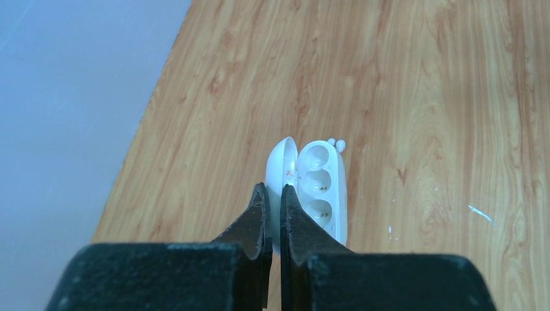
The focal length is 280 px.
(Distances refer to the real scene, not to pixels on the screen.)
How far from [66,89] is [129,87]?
0.116m

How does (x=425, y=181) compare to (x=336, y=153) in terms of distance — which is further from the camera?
(x=425, y=181)

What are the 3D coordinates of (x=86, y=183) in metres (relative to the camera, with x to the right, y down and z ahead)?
(-0.337, 0.043, 0.483)

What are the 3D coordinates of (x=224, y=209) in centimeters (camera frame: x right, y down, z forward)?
(-8.7, 8.1, 44.0)

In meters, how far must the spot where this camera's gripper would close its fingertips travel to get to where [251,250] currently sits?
0.081

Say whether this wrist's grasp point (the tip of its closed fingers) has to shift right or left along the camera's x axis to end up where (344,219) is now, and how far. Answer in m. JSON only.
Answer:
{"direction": "right", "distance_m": 0.037}

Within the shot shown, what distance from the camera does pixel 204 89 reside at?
0.552 meters

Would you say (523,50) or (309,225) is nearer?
(309,225)

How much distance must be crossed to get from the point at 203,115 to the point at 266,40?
0.194 meters

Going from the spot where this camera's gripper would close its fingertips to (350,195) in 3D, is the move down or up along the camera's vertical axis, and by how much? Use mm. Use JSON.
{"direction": "down", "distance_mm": 34}

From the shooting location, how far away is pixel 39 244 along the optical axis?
426mm

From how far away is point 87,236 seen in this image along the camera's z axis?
0.494 meters

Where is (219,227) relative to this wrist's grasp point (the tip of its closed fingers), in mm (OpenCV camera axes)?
(-92, 89, 282)

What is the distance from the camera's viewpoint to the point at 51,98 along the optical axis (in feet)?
1.385

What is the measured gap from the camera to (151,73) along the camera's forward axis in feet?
1.930

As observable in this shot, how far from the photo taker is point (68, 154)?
452 mm

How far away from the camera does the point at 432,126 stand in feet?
1.278

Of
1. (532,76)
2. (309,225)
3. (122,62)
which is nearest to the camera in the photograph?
(309,225)

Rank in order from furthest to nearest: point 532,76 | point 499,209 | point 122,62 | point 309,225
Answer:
point 122,62 → point 532,76 → point 499,209 → point 309,225

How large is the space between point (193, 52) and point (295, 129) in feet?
1.033

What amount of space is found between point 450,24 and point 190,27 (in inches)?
20.67

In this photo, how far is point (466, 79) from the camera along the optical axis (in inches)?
15.73

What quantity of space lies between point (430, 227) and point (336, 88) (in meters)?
0.249

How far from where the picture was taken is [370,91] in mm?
440

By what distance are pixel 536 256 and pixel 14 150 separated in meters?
0.666

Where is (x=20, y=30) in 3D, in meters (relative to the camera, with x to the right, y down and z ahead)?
(-0.356, -0.176, 0.382)
